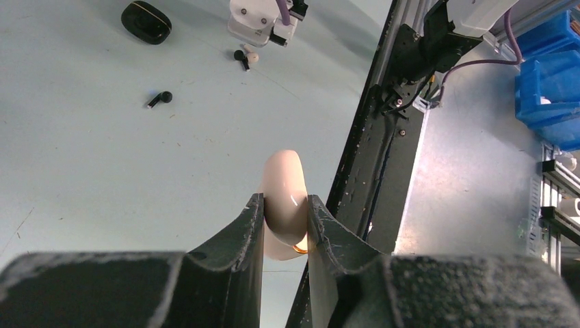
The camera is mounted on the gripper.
Say the depth of the point at <561, 135>. Answer in mm. -> 695
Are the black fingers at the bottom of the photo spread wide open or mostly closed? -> Mostly closed
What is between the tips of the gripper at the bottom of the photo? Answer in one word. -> Case
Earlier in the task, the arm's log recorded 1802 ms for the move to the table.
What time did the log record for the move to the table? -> 1802 ms
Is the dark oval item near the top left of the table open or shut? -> Shut
